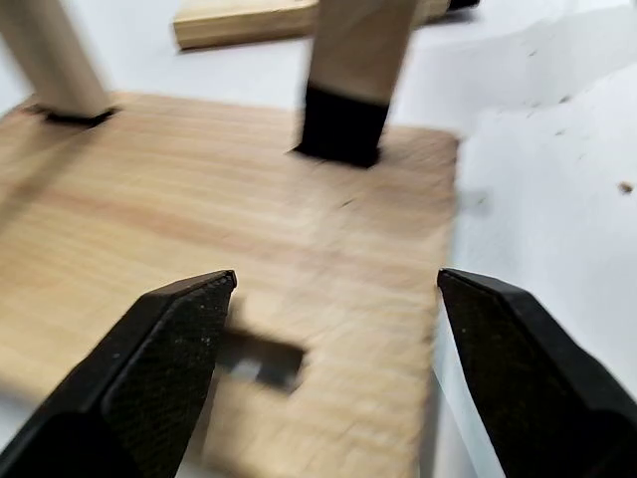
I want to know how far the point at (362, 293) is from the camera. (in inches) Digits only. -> 4.3
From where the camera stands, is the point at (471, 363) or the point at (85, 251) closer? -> point at (471, 363)
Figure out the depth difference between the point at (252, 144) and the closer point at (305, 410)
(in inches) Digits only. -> 2.8
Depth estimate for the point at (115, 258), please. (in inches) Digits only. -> 4.8
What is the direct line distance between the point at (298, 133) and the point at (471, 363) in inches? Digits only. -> 5.3
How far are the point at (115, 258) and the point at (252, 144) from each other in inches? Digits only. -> 3.3
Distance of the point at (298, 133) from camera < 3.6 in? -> Nope.
